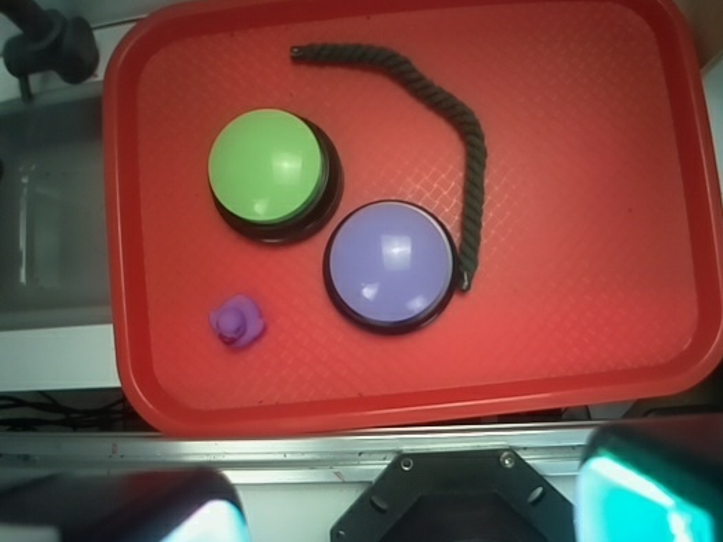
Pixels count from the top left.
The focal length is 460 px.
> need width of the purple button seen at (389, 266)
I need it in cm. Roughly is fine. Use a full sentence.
The width of the purple button seen at (389, 266) is 8 centimeters.
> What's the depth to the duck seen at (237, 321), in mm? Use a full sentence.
The duck seen at (237, 321) is at a depth of 283 millimeters.
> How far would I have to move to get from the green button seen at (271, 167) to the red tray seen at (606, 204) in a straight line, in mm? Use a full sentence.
As the crow flies, the green button seen at (271, 167) to the red tray seen at (606, 204) is 223 millimeters.
